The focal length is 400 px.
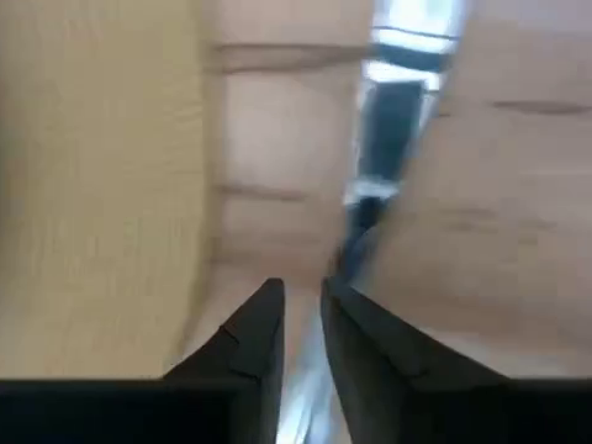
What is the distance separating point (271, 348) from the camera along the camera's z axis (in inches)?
2.62

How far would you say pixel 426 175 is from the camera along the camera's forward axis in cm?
11.9

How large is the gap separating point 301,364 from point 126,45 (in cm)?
12.1

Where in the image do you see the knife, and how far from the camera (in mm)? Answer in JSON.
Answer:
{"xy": [391, 111], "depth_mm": 116}

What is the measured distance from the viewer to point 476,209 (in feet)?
0.39

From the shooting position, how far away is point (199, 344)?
143 mm

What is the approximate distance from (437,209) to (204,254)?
76mm

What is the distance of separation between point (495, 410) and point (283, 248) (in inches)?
3.66

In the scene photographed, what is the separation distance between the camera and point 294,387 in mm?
141

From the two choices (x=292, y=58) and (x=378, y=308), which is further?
(x=292, y=58)

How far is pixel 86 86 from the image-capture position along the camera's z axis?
12.9cm

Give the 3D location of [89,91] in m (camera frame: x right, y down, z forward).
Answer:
(-0.070, -0.044, 0.130)

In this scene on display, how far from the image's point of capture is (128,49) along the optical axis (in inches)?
4.90

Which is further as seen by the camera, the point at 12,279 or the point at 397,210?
the point at 12,279

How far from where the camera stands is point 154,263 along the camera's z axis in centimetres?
13.9

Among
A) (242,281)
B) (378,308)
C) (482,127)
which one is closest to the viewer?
(378,308)

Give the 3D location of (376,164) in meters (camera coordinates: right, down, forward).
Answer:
(0.023, -0.017, 0.120)

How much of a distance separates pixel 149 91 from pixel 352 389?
106mm
